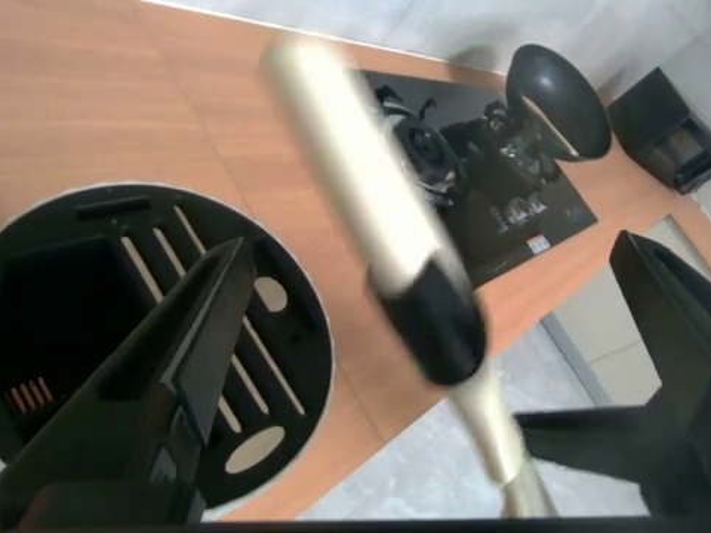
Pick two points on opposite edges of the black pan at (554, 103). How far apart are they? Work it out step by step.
Actual size ≈ 32.1 cm
Opposite edges: (512, 58), (603, 155)
Apparent size = √((603 - 512)² + (155 - 58)²) = 133 px
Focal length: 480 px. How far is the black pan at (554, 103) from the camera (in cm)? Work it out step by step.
Distance = focal length · actual size / apparent size = 480 · 32.1 / 133 = 115.8 cm
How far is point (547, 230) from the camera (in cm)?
102.5
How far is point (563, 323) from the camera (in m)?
2.483
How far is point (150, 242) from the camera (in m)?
0.200
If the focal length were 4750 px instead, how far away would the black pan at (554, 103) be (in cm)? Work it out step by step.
Distance = focal length · actual size / apparent size = 4750 · 32.1 / 133 = 1146.4 cm
